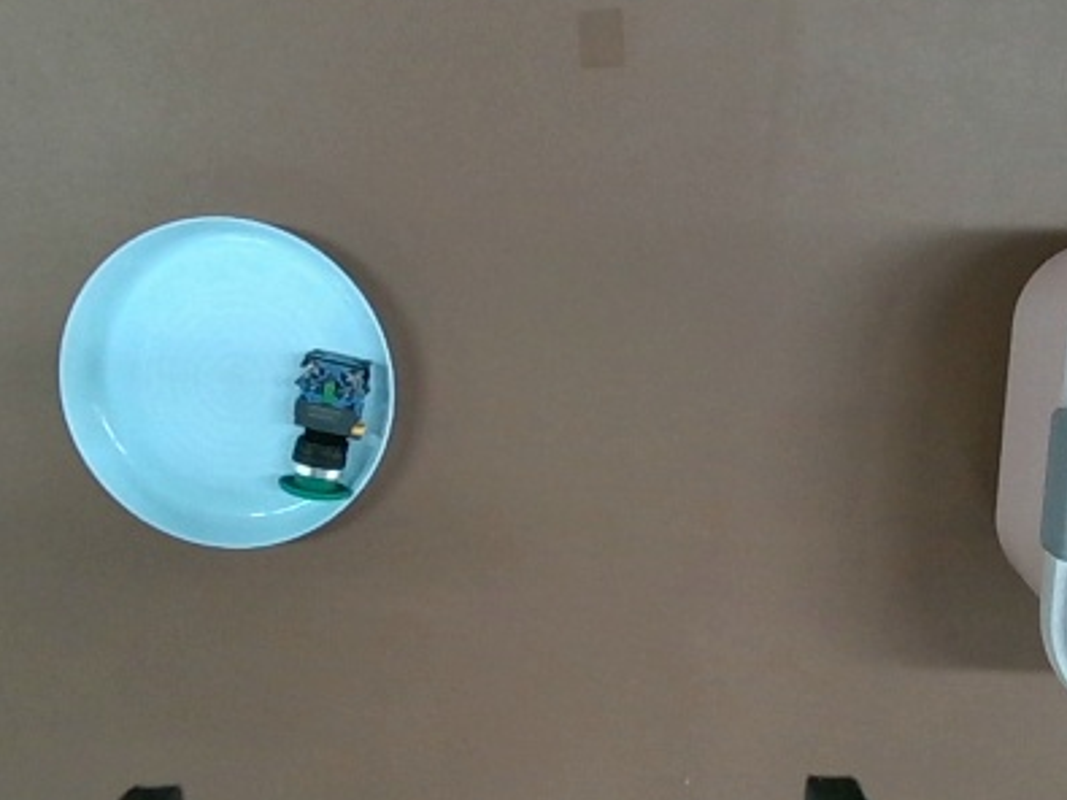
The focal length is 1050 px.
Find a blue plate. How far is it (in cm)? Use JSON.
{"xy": [190, 336], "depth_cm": 58.2}
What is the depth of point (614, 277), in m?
0.57
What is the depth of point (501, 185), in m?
0.56
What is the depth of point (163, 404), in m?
0.59
